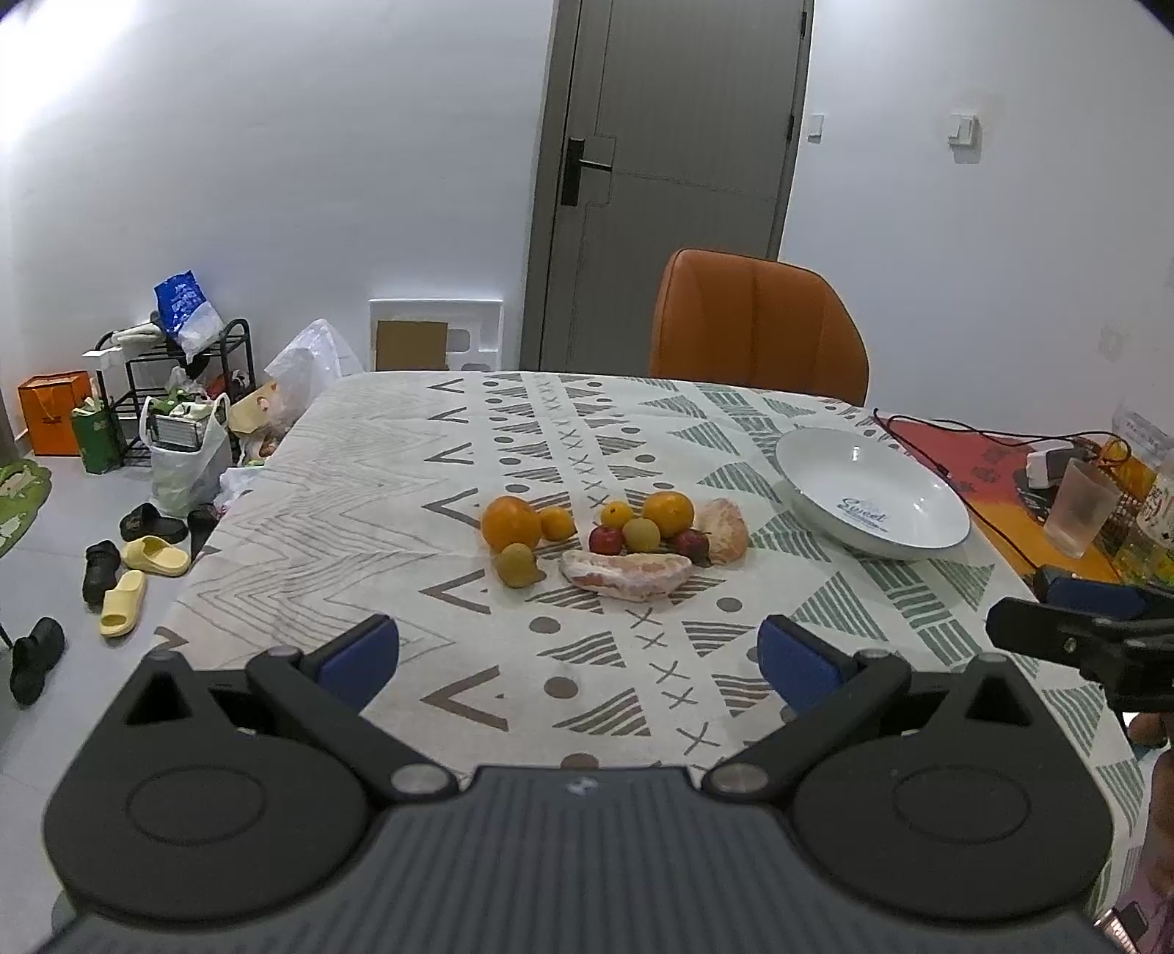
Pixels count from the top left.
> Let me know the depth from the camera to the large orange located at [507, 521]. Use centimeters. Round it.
Roughly 35 centimeters.
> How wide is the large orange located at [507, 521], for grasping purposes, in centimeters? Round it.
4 centimeters
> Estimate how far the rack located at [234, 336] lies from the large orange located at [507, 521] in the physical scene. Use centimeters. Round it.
Somewhere around 178 centimeters.
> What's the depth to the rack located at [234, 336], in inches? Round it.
Close to 62 inches.
